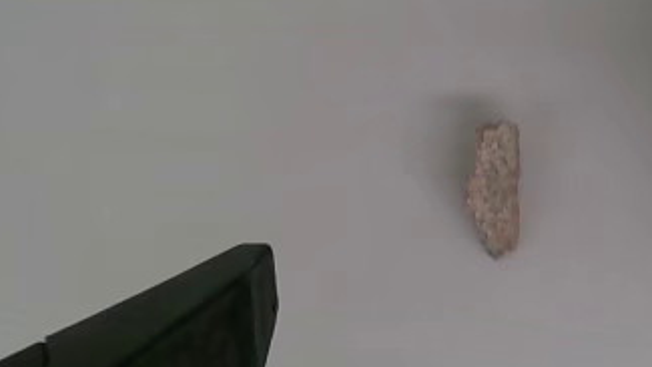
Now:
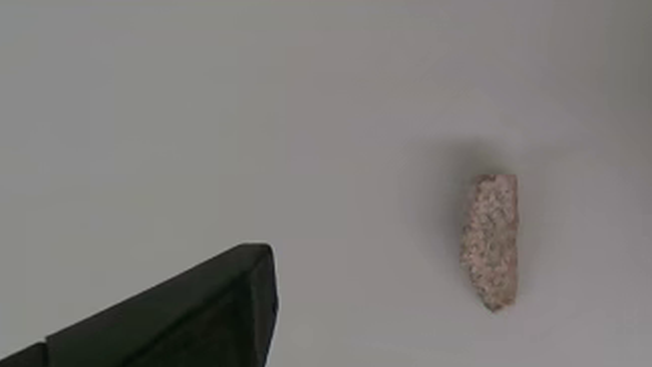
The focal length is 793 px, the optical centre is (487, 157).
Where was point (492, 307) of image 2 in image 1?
[494, 253]
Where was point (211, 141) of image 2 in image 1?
[223, 94]
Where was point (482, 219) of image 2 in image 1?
[485, 166]
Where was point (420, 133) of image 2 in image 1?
[425, 87]
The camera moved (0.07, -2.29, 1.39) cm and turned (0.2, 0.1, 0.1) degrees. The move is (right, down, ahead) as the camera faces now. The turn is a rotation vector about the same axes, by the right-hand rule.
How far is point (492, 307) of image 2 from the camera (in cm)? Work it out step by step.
Match in image 1: (494, 253)
Lens distortion: small
Without the rotation = (494, 253) rotated by (-0.2, -0.1, -0.1) degrees = (493, 256)
Disparity in y = 256 - 307 = -51 px
Pixels from centre = 256 - 157 = 99 px
Depth = (focal length * move down - pixels from centre * move ahead) / disparity = (793 * (-2.29) - 99 * 1.39) / (-51) = (-1815.97 - 137.61) / (-51) = -1953.58 / (-51) = 38.3 cm
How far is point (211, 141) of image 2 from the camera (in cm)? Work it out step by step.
Match in image 1: (223, 94)
Lens distortion: small
Without the rotation = (223, 94) rotated by (-0.2, -0.1, -0.1) degrees = (221, 97)
Disparity in y = 97 - 141 = -44 px
Pixels from centre = 97 - 157 = -60 px
Depth = (focal length * move down - pixels from centre * move ahead) / disparity = (793 * (-2.29) - (-60) * 1.39) / (-44) = (-1815.97 - (-83.4)) / (-44) = -1732.57 / (-44) = 39.4 cm
